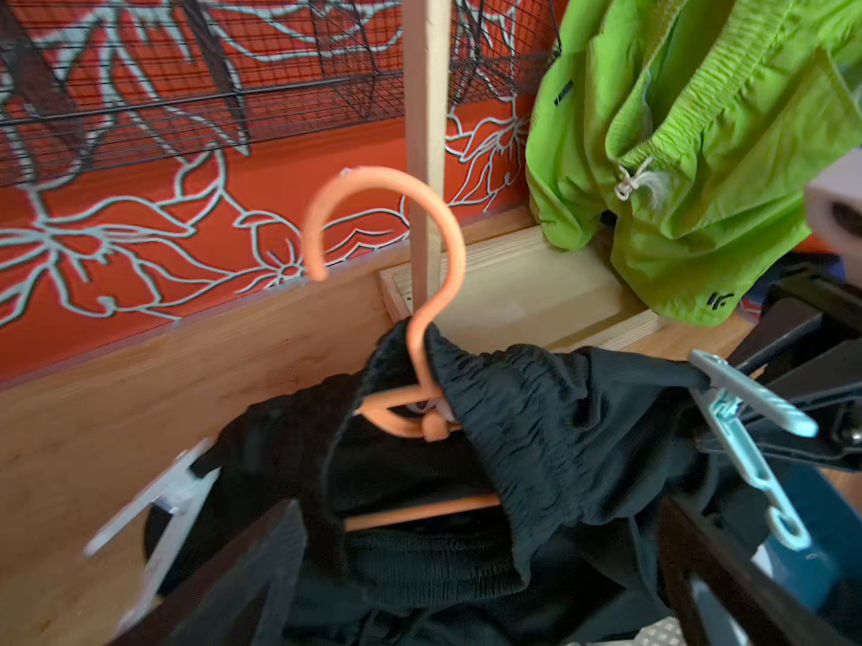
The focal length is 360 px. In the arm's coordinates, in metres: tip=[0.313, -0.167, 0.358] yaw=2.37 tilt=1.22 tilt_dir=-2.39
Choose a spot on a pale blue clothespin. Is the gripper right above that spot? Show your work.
Pale blue clothespin: at (732, 388)
Spot straight below the gripper: (439, 621)
Gap right in the picture ≈ 0.120 m
Gap up in the picture ≈ 0.060 m
Picture right, in the arm's axes = (cos(yaw), sin(yaw)) = (cos(2.37), sin(2.37)) = (-0.717, 0.697)
Picture up, in the arm's axes = (-sin(yaw), cos(yaw)) = (-0.697, -0.717)
Move = gap right × picture right + gap up × picture up = 0.120 × (-0.717, 0.697) + 0.060 × (-0.697, -0.717) = (-0.128, 0.041) m
Goal = tip + move = (0.313, -0.167) + (-0.128, 0.041) = (0.185, -0.126) m
Length of the move = √((-0.128)² + 0.041²) = 0.134 m
Lined up (within 0.02 m)? 0.134 ≥ 0.02, so no
